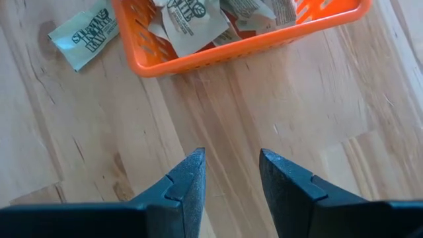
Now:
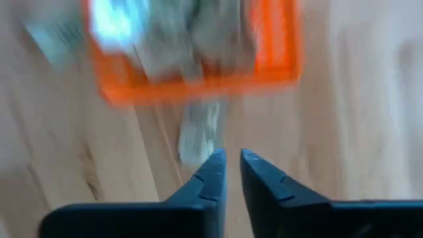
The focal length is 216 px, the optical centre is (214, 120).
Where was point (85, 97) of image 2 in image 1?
[112, 99]
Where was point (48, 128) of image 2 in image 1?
[75, 140]
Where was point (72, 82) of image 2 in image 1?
[97, 85]
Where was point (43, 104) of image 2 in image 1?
[69, 114]
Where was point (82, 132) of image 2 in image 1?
[112, 139]
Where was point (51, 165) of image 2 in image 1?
[79, 183]
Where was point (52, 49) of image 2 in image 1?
[76, 53]
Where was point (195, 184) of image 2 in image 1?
on the gripper
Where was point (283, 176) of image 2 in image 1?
on the gripper
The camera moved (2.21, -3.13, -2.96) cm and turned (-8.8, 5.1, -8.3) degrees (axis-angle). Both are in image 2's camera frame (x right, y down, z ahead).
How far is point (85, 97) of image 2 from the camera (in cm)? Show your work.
Same point in image 1: (112, 99)
Lens distortion: small
Without the rotation = (112, 99) rotated by (8.8, -5.1, 8.3) degrees = (90, 46)
Disparity in y = 46 - 97 = -51 px
Pixels from centre = 46 - 120 = -74 px
Depth = (focal length × move down - pixels from centre × move ahead) / disparity = (216 × (-3.13) - (-74) × (-2.96)) / (-51) = (-676.08 - 219.04) / (-51) = -895.12 / (-51) = 17.6 cm
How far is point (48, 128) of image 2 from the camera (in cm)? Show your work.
Same point in image 1: (75, 140)
Lens distortion: small
Without the rotation = (75, 140) rotated by (8.8, -5.1, 8.3) degrees = (46, 84)
Disparity in y = 84 - 128 = -44 px
Pixels from centre = 84 - 120 = -36 px
Depth = (focal length × move down - pixels from centre × move ahead) / disparity = (216 × (-3.13) - (-36) × (-2.96)) / (-44) = (-676.08 - 106.56) / (-44) = -782.64 / (-44) = 17.8 cm
